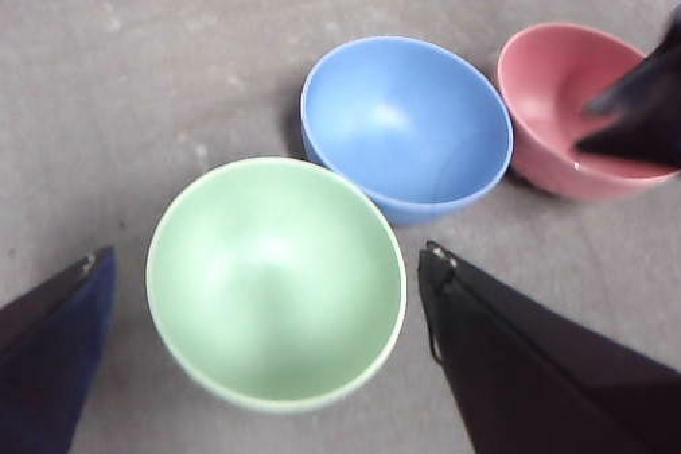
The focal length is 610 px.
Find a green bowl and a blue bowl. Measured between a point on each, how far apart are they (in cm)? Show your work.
Green bowl: at (277, 268), depth ≈ 41.7 cm
Blue bowl: at (400, 116), depth ≈ 49.2 cm
Difference in the image plane ≈ 14.6 cm
Depth difference = 49.2 - 41.7 = 7.5 cm
Total distance = √(difference in the image plane² + depth difference²) = √(14.6² + 7.5²) = 16.4 cm
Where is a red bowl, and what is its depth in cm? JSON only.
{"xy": [552, 65], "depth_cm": 51.6}
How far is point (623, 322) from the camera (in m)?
0.432
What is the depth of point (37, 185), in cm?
45.1
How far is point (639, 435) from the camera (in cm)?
6.7
